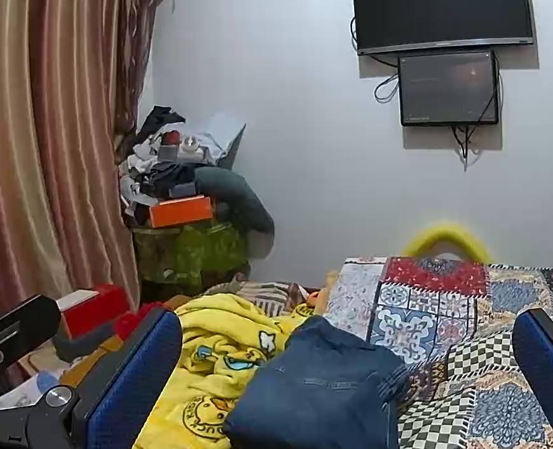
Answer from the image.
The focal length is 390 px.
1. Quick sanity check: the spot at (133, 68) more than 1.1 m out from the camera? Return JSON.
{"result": true}
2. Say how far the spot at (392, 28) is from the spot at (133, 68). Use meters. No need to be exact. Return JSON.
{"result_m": 1.5}
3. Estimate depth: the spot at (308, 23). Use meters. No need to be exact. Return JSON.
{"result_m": 1.6}
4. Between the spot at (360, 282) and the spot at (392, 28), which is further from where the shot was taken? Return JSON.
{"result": "spot at (392, 28)"}
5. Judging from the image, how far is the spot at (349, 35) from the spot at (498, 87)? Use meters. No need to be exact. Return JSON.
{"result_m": 0.7}
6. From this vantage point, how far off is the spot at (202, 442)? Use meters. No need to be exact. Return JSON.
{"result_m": 0.5}
